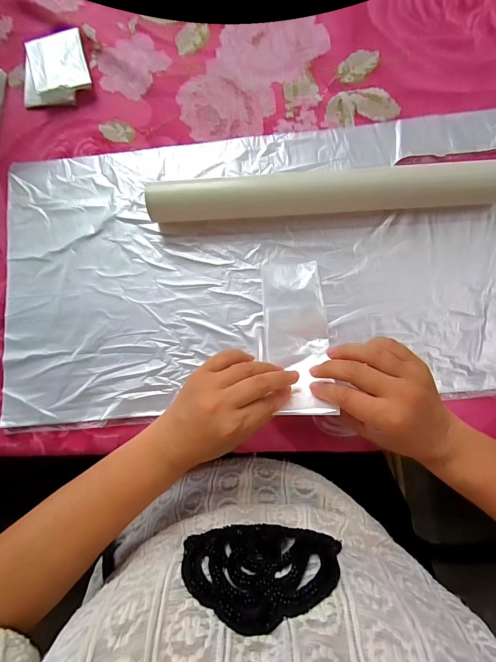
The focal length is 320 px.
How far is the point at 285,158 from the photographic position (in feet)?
1.134

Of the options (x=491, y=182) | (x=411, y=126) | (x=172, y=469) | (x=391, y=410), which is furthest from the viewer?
(x=411, y=126)

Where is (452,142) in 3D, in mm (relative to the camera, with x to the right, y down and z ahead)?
(217, -200, 335)

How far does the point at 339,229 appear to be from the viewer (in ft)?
1.100

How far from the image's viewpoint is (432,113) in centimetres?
34.0

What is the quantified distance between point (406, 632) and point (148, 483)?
191 mm

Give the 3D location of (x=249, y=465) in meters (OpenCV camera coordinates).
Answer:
(0.001, 0.142, 0.335)

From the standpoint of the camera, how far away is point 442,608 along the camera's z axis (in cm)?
19.3

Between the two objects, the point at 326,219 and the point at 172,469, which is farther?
the point at 326,219

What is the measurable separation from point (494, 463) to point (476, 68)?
404 millimetres

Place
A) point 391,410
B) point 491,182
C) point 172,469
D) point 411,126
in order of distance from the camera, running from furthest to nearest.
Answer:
point 411,126 > point 491,182 > point 172,469 > point 391,410

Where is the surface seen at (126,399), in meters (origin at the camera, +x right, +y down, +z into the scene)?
(-0.124, 0.071, 0.323)

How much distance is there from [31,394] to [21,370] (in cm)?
2.9

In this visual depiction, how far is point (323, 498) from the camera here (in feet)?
1.003

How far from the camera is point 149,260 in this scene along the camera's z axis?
341 mm

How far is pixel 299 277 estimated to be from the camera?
0.323 metres

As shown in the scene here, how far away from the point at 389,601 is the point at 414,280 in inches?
10.49

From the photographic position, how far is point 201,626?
0.170 m

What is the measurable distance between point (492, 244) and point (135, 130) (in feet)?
1.324

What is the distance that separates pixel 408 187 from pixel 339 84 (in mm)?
144

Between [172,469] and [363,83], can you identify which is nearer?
[172,469]

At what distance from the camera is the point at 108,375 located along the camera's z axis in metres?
0.331

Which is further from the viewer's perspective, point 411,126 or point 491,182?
point 411,126
